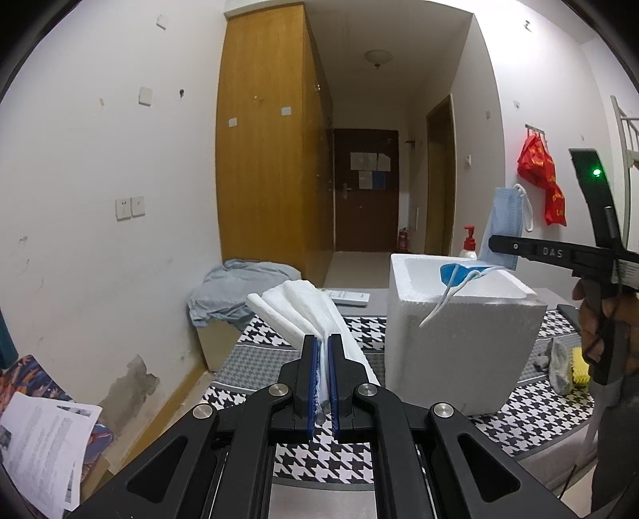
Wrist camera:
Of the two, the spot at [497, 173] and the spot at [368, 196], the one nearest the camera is the spot at [497, 173].
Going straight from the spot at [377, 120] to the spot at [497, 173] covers 2.9 meters.
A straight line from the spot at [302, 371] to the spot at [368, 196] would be 4.0 meters long.
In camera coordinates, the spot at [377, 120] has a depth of 3.3 meters.
